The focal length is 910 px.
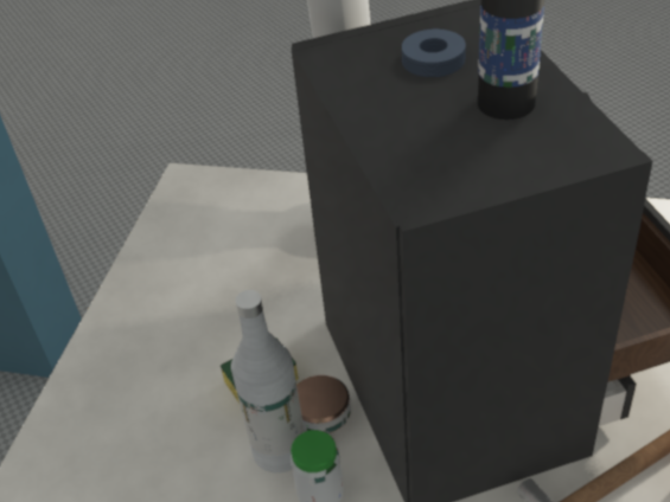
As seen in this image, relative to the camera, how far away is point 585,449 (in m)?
1.19

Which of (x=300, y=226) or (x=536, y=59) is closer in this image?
(x=536, y=59)

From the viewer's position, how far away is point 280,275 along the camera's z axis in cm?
150.3

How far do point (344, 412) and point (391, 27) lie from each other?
1.705 ft

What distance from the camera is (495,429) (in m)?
1.09

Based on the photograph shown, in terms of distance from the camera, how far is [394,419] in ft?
3.57

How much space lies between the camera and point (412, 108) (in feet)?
3.18

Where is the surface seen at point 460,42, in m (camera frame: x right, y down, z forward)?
(0.141, -0.234, 1.022)

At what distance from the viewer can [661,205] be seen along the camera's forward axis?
155.5 cm

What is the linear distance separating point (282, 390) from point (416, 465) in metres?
0.19

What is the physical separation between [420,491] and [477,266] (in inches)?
14.68

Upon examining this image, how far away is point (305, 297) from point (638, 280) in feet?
1.66

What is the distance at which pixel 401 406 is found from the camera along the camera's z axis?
102.7 cm

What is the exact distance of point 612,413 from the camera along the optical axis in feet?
3.96

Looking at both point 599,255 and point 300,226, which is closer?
point 599,255

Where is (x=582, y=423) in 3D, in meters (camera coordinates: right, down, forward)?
(0.311, 0.217, 1.143)

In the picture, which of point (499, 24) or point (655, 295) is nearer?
point (499, 24)
